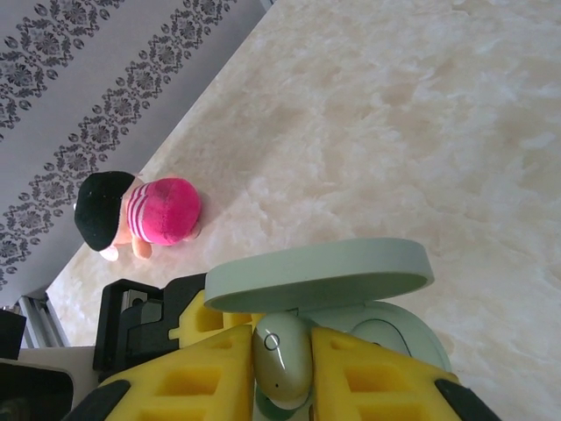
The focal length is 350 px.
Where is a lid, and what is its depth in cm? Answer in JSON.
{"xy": [347, 272], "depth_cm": 7.2}
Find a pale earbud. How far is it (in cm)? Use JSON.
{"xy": [283, 367], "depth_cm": 8.2}
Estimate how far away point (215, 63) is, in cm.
66.9
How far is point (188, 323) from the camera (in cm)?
11.7
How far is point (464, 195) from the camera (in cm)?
31.3
